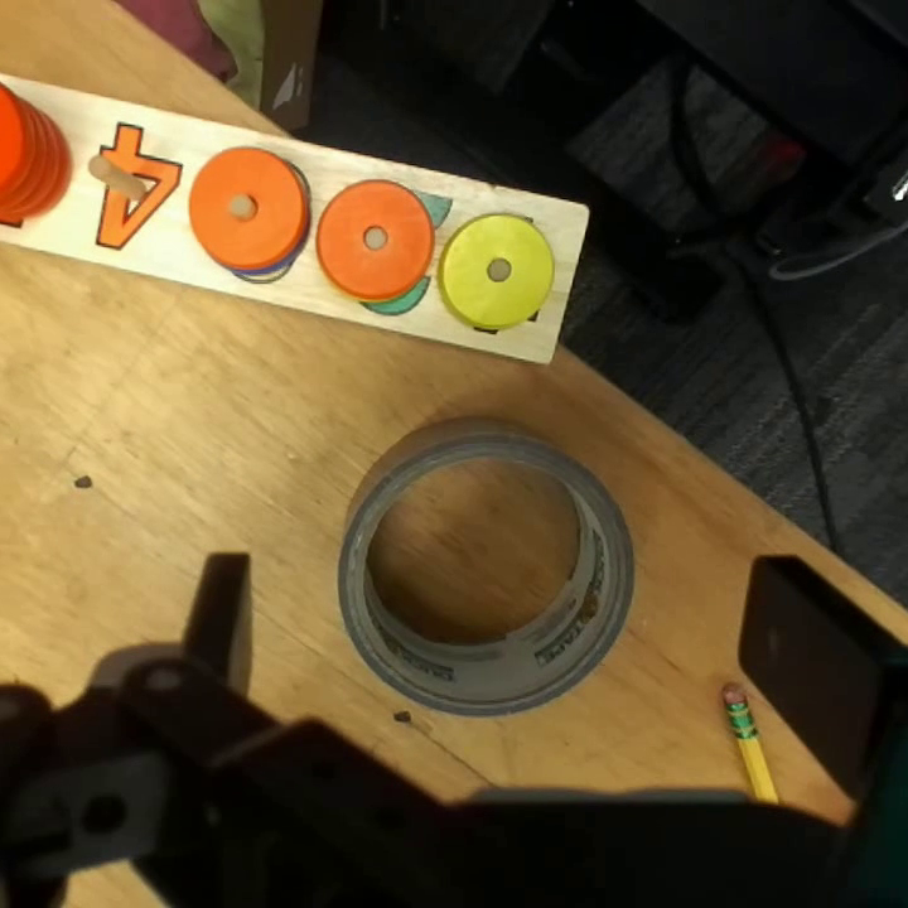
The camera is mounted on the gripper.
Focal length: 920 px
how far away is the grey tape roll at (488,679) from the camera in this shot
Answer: 0.306 m
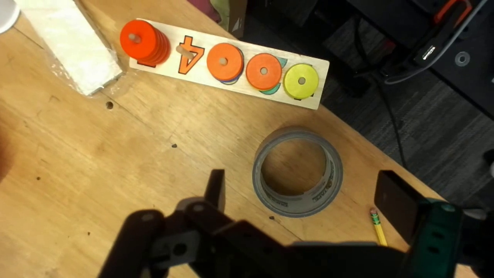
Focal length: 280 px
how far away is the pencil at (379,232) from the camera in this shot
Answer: 0.334 m
